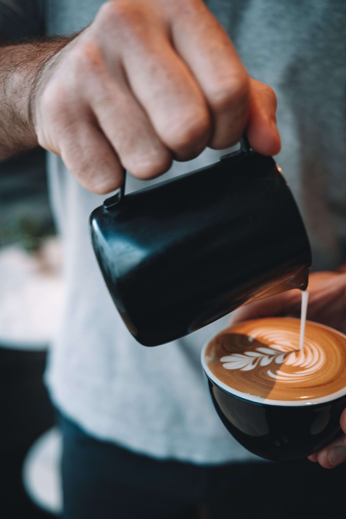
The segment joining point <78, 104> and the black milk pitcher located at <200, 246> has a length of 3.3 in.
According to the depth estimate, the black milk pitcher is 9.1 in from the camera.
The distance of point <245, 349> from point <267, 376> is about 1.3 in.
